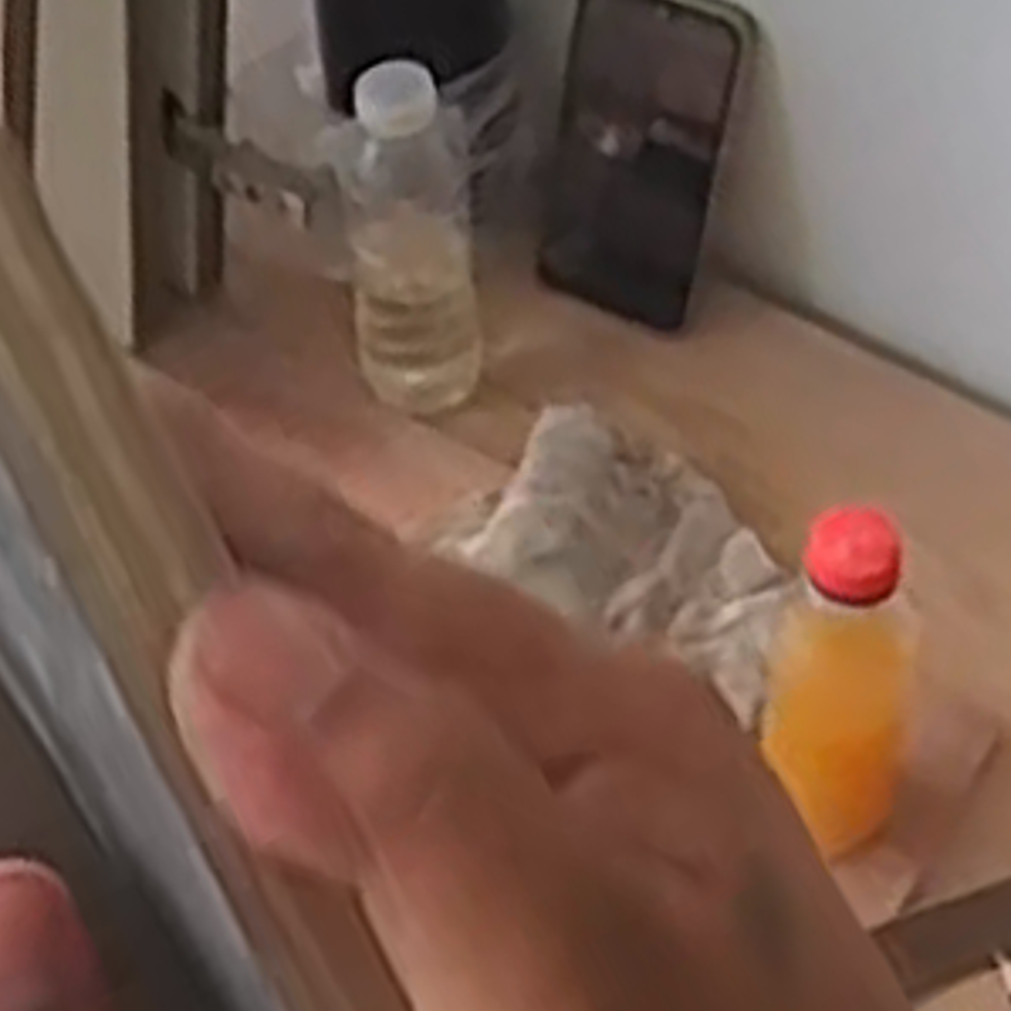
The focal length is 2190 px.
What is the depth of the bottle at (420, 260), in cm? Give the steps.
Edges: (392, 61), (425, 416)
Actual span ≈ 15.2 cm
Apparent span = √((425 − 392)² + (416 − 61)²) = 357 px
Distance from the camera = focal length × actual span ÷ apparent span = 2190 × 15.2 ÷ 357 = 93.2 cm
